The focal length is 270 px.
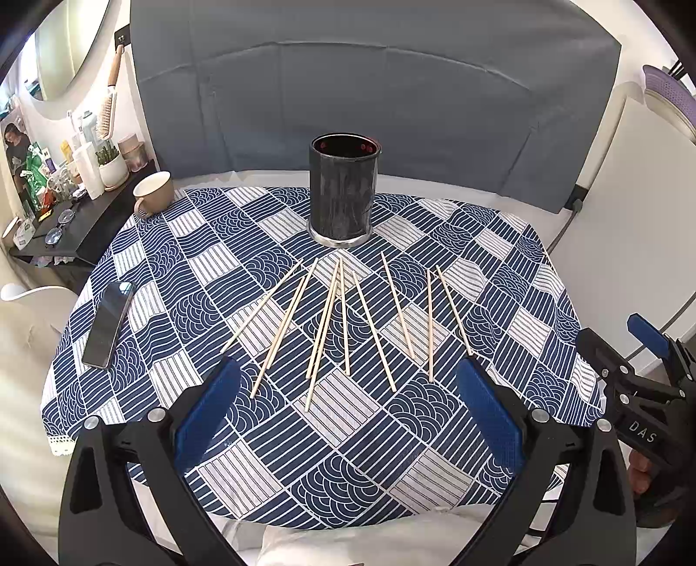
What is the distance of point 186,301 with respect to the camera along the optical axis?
0.354 m

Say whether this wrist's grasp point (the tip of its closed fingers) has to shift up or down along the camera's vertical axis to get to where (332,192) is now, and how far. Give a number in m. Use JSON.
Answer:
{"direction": "up", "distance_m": 0.166}

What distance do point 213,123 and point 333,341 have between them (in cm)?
54.8

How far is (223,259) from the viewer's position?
0.415m

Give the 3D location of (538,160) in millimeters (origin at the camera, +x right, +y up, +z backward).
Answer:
(486, 312, -498)

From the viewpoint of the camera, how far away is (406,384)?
30.9 cm

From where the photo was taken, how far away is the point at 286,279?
0.399 meters

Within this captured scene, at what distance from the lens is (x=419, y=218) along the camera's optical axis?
517mm

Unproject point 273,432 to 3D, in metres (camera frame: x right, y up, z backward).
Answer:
(-0.083, -0.167, -0.260)

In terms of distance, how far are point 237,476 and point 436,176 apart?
0.686 meters

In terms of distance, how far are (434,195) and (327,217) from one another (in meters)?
0.325

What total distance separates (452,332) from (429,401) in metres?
0.109

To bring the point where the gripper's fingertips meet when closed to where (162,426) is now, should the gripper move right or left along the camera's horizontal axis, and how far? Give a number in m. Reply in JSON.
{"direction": "left", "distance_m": 0.056}

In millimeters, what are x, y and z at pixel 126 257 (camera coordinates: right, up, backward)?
(-444, 51, -401)

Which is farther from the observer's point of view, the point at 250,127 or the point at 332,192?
the point at 250,127

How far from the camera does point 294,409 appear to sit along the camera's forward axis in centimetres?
28.1

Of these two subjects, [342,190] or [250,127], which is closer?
[342,190]

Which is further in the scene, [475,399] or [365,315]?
[365,315]

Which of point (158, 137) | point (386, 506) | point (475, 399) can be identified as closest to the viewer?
point (475, 399)

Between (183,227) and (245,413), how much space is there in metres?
0.391

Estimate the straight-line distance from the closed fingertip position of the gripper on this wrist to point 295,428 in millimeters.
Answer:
196

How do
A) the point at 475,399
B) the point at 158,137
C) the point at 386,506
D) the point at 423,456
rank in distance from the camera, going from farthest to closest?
the point at 158,137 → the point at 423,456 → the point at 386,506 → the point at 475,399

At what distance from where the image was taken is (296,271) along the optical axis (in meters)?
0.410

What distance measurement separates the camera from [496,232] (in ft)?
1.705

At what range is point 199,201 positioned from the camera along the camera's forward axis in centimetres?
51.8

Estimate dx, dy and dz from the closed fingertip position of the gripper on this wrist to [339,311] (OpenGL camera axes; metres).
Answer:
(-0.010, -0.005, -0.239)

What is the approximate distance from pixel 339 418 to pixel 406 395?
0.282 ft
